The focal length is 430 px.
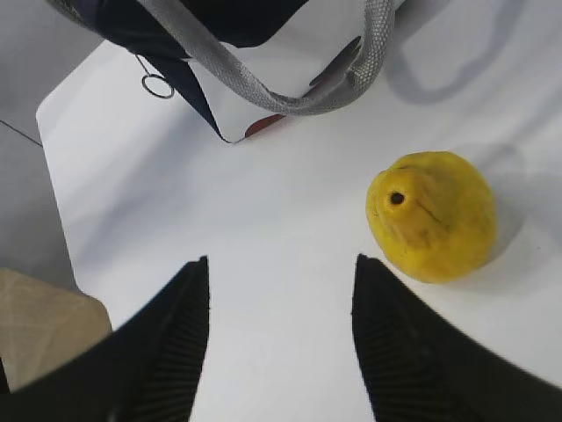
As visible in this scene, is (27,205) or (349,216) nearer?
(349,216)

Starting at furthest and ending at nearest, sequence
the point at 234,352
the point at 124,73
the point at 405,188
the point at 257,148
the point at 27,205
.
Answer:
the point at 27,205 > the point at 124,73 > the point at 257,148 > the point at 234,352 > the point at 405,188

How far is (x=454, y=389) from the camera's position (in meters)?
0.063

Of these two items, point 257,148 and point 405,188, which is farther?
point 257,148

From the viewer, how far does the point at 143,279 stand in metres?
0.376

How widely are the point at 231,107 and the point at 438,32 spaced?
190mm

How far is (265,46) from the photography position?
0.305 m

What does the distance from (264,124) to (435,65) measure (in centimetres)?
15.7

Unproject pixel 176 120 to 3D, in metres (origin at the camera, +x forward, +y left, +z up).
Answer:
(0.478, 0.117, 0.083)

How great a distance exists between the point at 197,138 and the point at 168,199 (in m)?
0.074

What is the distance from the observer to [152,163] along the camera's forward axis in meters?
0.457

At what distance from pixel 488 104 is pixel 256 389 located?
0.257 meters

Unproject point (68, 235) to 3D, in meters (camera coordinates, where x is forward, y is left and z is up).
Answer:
(0.461, 0.227, -0.043)

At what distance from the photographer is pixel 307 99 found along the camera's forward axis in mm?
239

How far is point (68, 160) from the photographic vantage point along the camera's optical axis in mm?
541

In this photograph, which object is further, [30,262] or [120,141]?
[30,262]

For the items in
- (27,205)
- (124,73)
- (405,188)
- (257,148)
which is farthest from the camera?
(27,205)

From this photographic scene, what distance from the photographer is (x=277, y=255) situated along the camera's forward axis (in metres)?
0.333

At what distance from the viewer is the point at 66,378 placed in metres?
0.067

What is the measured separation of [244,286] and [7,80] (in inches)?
41.00

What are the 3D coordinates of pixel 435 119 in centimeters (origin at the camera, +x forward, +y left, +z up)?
(32.9, -11.6, 5.7)

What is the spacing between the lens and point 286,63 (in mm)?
328

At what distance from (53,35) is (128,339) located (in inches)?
46.86
